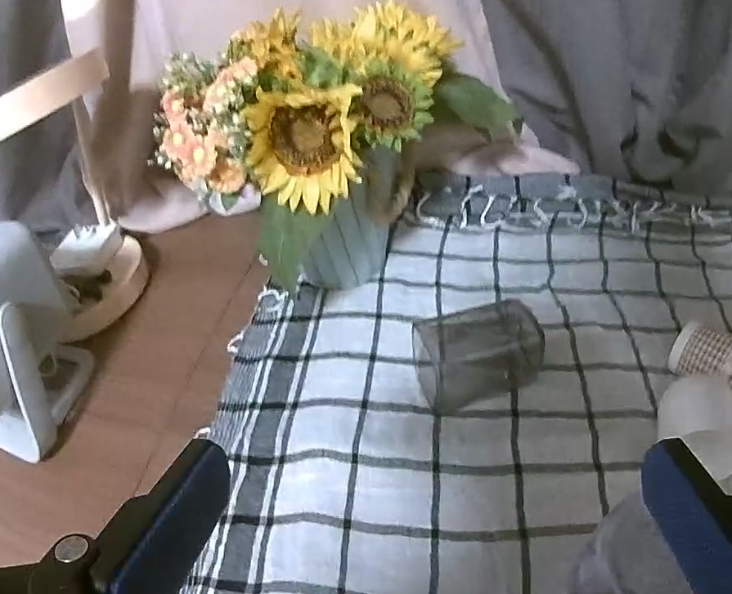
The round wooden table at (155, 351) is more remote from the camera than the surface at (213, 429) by 83 mm.
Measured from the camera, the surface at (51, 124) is 641 mm away.
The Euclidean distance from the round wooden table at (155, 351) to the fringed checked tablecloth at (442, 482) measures 316 mm.
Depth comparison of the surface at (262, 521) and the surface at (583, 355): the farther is the surface at (583, 355).
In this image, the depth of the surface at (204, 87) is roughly 352 mm.
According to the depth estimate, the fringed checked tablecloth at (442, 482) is 343 mm from the camera.
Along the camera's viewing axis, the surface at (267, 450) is 381 mm out.
